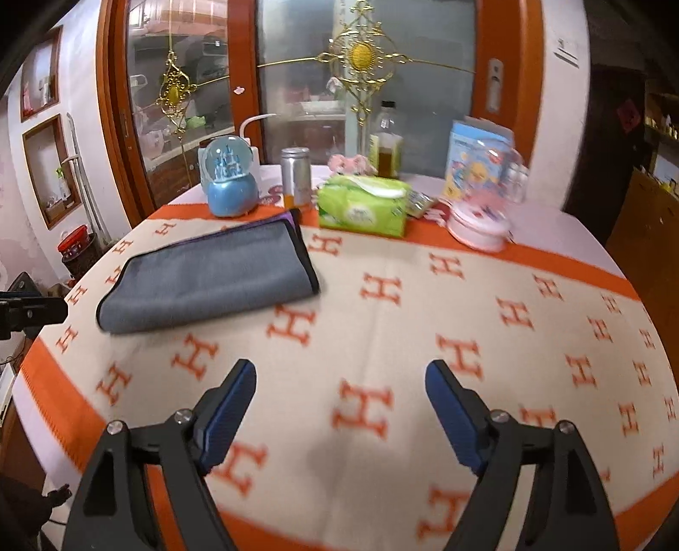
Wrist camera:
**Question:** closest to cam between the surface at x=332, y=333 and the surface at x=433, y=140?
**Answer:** The surface at x=332, y=333

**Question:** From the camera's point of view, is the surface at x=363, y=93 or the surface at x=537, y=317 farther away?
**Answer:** The surface at x=363, y=93

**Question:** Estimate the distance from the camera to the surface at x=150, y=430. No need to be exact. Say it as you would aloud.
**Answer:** Six centimetres

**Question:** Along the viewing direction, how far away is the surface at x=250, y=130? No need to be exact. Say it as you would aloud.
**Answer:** Sixty-nine centimetres

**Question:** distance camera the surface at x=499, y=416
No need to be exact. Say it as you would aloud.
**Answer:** Seven centimetres

